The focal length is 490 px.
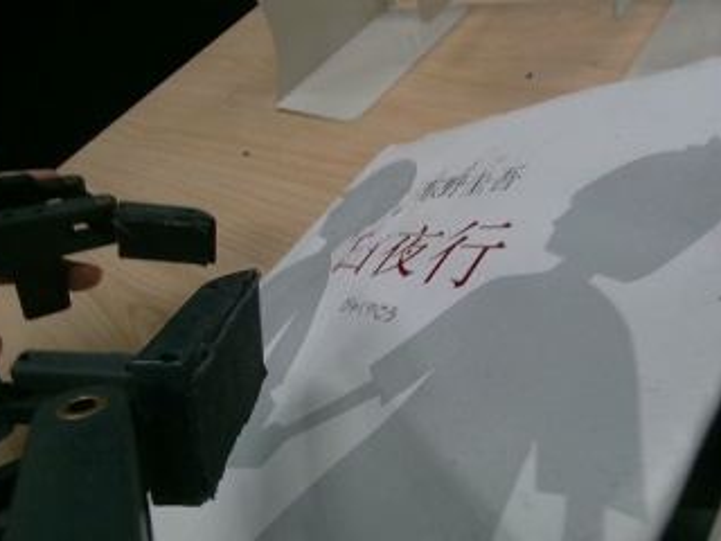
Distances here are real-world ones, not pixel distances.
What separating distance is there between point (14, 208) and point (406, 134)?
0.187m

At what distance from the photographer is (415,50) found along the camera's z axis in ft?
1.081

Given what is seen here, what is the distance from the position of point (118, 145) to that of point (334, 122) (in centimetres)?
24.2

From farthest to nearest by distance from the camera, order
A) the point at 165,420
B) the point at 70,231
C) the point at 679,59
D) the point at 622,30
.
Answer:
the point at 622,30 → the point at 679,59 → the point at 70,231 → the point at 165,420

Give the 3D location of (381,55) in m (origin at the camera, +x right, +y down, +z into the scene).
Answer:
(0.015, -0.152, 0.344)

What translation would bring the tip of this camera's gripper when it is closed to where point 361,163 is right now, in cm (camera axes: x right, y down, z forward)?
(-1.0, -6.6, 15.9)

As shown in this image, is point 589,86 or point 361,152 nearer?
point 589,86

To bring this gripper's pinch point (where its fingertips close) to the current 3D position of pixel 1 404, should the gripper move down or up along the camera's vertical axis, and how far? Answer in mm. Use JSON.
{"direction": "down", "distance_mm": 27}

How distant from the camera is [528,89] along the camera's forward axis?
0.252 metres

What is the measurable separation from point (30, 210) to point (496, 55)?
0.824ft

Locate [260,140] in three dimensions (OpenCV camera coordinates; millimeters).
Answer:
(-69, -89, 339)

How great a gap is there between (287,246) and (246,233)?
0.035 m

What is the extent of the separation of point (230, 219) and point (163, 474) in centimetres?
22.5

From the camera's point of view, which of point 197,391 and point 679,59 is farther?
point 679,59

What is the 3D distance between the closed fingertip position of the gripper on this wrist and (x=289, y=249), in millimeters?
147

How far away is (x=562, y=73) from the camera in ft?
0.820

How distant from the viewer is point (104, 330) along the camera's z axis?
0.270 meters

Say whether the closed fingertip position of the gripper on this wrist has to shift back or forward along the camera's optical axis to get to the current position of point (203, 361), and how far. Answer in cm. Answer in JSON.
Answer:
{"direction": "back", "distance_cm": 3.4}

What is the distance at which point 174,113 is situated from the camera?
0.440m

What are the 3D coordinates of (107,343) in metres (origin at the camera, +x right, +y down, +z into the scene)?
(-0.134, 0.039, 0.262)

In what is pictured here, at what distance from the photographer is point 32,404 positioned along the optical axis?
4.89 inches

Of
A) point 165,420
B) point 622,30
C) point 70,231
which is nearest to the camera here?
point 165,420

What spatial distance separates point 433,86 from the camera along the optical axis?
292 mm

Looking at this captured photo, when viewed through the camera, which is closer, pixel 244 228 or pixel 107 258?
pixel 244 228

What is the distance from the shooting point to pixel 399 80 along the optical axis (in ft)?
1.032

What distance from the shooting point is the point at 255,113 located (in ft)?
1.220

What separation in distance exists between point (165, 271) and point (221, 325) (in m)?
0.211
